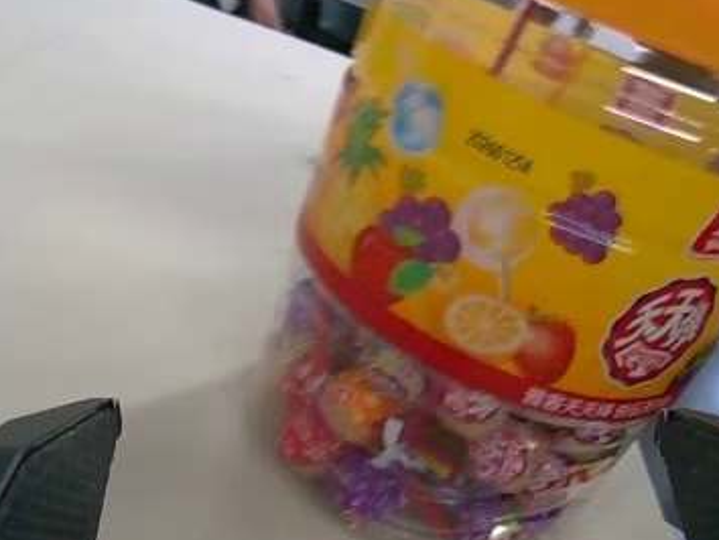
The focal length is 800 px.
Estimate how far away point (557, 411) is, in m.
0.217
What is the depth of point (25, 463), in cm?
7.4
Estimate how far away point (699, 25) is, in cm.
16.2
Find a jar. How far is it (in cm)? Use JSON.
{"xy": [549, 208], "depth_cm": 18.8}
